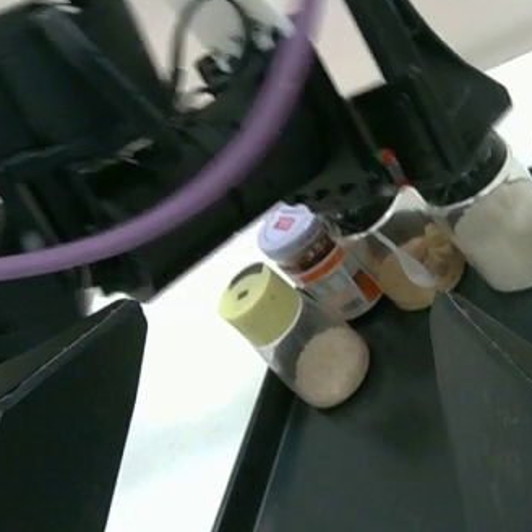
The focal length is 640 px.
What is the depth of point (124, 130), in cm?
23.0
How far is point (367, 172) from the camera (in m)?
0.29
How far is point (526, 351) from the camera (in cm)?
10.4
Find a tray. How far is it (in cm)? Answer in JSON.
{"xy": [343, 506], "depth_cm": 39.4}
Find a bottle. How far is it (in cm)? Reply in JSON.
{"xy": [310, 347], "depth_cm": 43.3}
